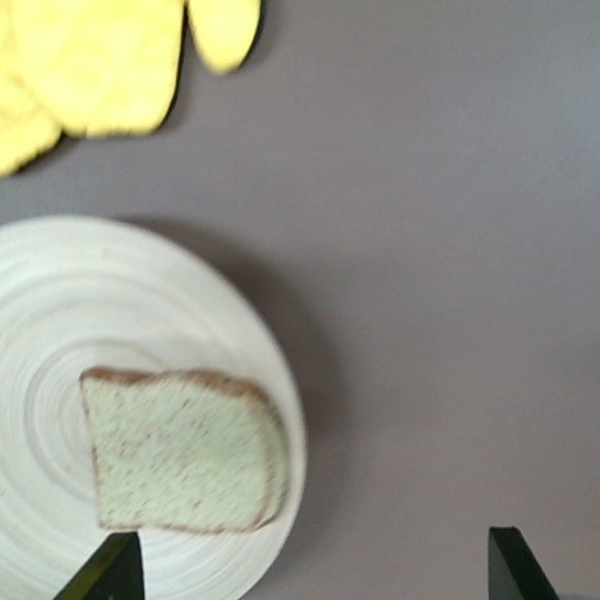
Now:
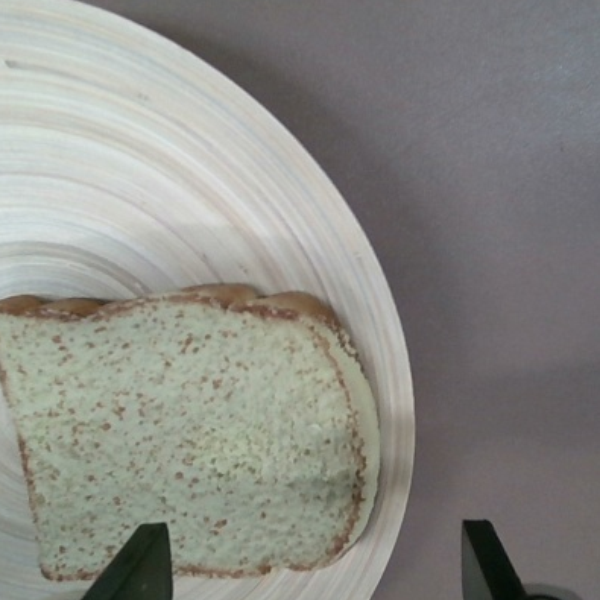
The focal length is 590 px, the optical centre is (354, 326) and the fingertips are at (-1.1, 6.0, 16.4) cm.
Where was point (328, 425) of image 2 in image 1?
[255, 453]
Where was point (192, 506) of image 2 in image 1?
[183, 492]
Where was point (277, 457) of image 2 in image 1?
[229, 468]
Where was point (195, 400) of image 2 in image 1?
[188, 433]
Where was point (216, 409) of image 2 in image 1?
[199, 439]
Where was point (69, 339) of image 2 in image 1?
[123, 395]
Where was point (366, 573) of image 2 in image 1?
[277, 539]
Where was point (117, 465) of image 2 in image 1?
[145, 465]
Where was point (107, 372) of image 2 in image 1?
[142, 414]
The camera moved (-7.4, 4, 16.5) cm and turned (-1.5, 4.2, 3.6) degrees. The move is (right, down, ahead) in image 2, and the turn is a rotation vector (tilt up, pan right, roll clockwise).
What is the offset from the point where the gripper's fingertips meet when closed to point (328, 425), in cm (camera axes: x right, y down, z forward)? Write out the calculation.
In image 1: (255, 453)
Lens distortion: small
With the camera's turn undone = (255, 453) rotated by (1.5, -4.2, -3.6) degrees = (218, 446)
Shift in x = 218 - 328 = -110 px
Pixels from centre = 218 - 354 = -136 px
Depth = (focal length * move right - pixels from centre * move ahead) / shift = (590 * (-7.4) - (-136) * 16.5) / (-110) = (-4366 - (-2244)) / (-110) = -2122 / (-110) = 19.3 cm
Right of the camera = (x - centre x) * depth / focal length = (328 - 354) * 19.3 / 590 = -0.9 cm
Down from the camera = (y - centre y) * depth / focal length = (425 - 326) * 19.3 / 590 = 3.2 cm
From the fingertips = (right, down, depth) - fingertips = (-0.9, 3.2, 19.3) - (-1.1, 6.0, 16.4) = (0.2, -2.8, 2.9) cm
Would the fingertips close on that exact spot? no
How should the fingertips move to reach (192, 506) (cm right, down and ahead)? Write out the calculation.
In image 1: (183, 492)
Lens distortion: small
With the camera's turn undone = (183, 492) rotated by (1.5, -4.2, -3.6) degrees = (147, 491)
Shift in x = 147 - 192 = -45 px
Pixels from centre = 147 - 354 = -207 px
Depth = (focal length * move right - pixels from centre * move ahead) / shift = (590 * (-7.4) - (-207) * 16.5) / (-45) = (-4366 - (-3415.5)) / (-45) = -950.5 / (-45) = 21.1 cm
Right of the camera = (x - centre x) * depth / focal length = (192 - 354) * 21.1 / 590 = -5.8 cm
Down from the camera = (y - centre y) * depth / focal length = (506 - 326) * 21.1 / 590 = 6.4 cm
From the fingertips = (right, down, depth) - fingertips = (-5.8, 6.4, 21.1) - (-1.1, 6.0, 16.4) = (-4.7, 0.4, 4.7) cm
Would the fingertips close on that exact spot? no
